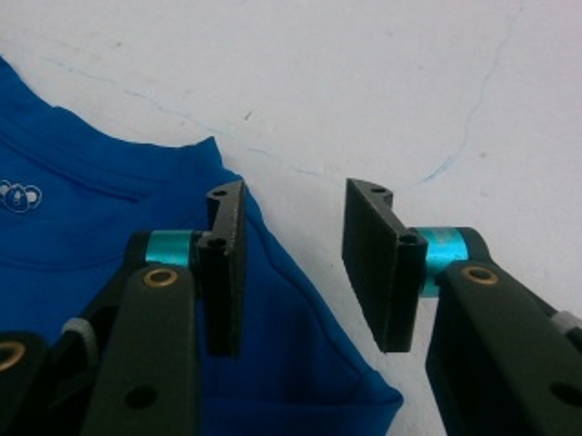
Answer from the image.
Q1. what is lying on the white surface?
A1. a blue shirt

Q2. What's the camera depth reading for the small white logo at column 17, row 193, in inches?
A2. approx. 5.2 inches

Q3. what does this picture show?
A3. an open black gripper over a blue shirt laid on a marked white surface.

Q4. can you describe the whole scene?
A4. a blue garment lies on a white surface that has some thin blue lines and small marks on it. two black gripper fingers with shiny teal parts reach in from the bottom, open and with the garment's sleeve area near them. a small white outlined logo shows on the garment at the left.

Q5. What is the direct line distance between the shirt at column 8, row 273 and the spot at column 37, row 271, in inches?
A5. approx. 0.4 inches

